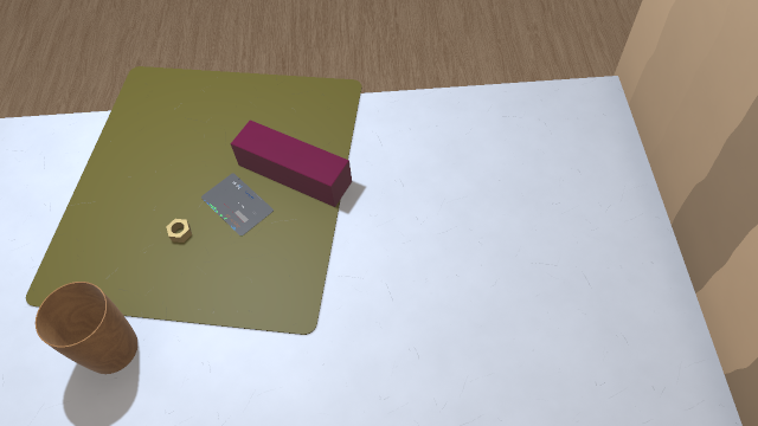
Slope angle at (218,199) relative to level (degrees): 0 deg
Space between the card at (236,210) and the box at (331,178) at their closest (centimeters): 1.4 cm
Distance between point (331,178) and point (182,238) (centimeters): 19.8 cm
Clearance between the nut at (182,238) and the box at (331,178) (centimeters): 10.5 cm
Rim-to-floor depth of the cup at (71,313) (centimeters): 9.8 cm
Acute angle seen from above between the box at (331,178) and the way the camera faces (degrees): 58 deg
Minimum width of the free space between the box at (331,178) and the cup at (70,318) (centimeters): 24.2 cm
